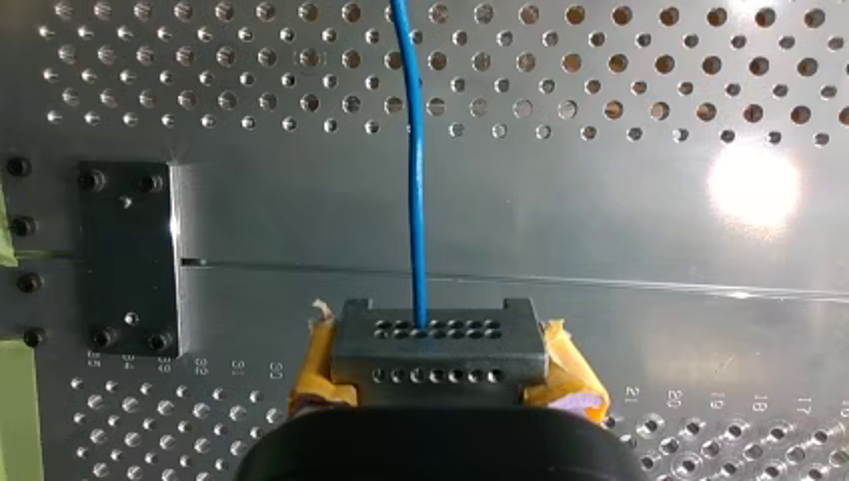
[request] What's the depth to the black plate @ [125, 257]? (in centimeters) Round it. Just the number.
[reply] 31
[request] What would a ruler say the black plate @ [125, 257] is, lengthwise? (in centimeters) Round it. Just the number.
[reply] 10
